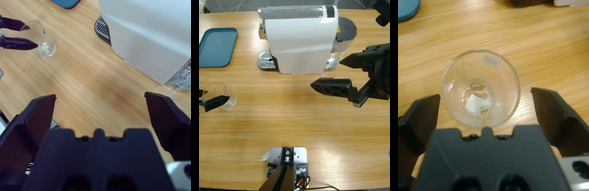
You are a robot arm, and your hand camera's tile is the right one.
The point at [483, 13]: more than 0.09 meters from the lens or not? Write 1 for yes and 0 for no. 1
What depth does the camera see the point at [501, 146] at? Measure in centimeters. ~5.1 centimeters
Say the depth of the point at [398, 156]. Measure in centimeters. ~6.3 centimeters
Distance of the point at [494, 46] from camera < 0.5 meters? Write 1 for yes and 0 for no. 1
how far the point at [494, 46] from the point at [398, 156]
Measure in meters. ~0.192 meters
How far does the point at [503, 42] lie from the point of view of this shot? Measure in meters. ~0.207 meters
